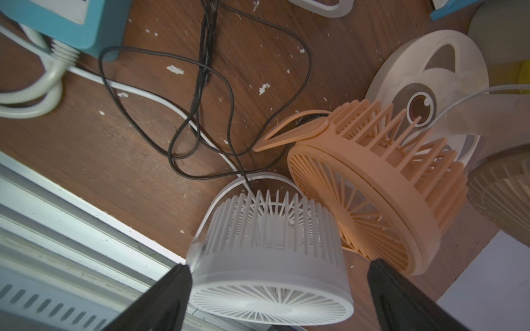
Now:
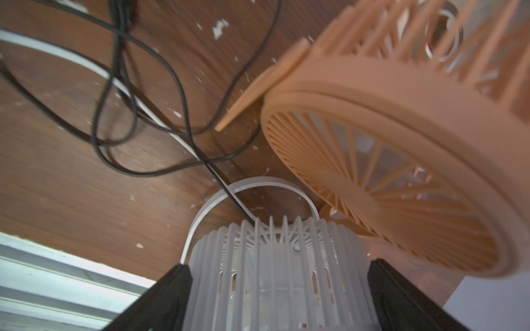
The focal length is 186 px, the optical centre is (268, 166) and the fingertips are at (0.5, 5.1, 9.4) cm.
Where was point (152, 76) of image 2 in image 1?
[213, 116]
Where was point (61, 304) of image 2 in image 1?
[119, 266]
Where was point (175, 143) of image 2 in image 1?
[221, 160]
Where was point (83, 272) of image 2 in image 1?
[138, 244]
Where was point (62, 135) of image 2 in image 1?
[150, 148]
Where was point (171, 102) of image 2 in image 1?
[223, 133]
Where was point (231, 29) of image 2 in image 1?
[271, 89]
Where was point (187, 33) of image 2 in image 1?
[242, 90]
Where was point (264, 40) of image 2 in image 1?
[292, 98]
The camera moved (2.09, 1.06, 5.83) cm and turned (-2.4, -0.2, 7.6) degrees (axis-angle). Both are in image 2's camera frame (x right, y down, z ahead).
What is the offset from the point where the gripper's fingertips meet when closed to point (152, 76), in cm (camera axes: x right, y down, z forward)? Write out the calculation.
Same point in image 1: (213, 116)
Lens distortion: small
With the camera's turn undone = (213, 116) rotated by (2.4, 0.2, -7.6) degrees = (206, 115)
Shift in x = 206 − 152 = 54 px
Pixels from centre = 206 − 268 = -62 px
Depth = (focal length × move right − pixels from centre × move ahead) / shift = (186 × 2.09 − (-62) × 5.83) / 54 = (388.74 − (-361.46)) / 54 = 750.2 / 54 = 13.9 cm
Right of the camera ≈ -8.7 cm
Down from the camera ≈ -6.3 cm
From the fingertips = (right, down, depth) − fingertips = (-8.7, -6.3, 13.9) − (0.5, 5.1, 9.4) = (-9.2, -11.4, 4.5) cm
Would closing now pinch that exact spot? no
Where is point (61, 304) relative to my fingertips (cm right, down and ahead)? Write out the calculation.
Same point in image 1: (119, 266)
Lens distortion: small
With the camera's turn undone = (119, 266) rotated by (2.4, 0.2, -7.6) degrees = (137, 274)
Shift in x = 137 − 61 = 76 px
Pixels from centre = 137 − 268 = -131 px
Depth = (focal length × move right − pixels from centre × move ahead) / shift = (186 × 2.09 − (-131) × 5.83) / 76 = (388.74 − (-763.73)) / 76 = 1152.47 / 76 = 15.2 cm
Right of the camera ≈ -17.0 cm
Down from the camera ≈ 10.6 cm
From the fingertips = (right, down, depth) − fingertips = (-17.0, 10.6, 15.2) − (0.5, 5.1, 9.4) = (-17.5, 5.5, 5.8) cm
Would closing now pinch that exact spot? no
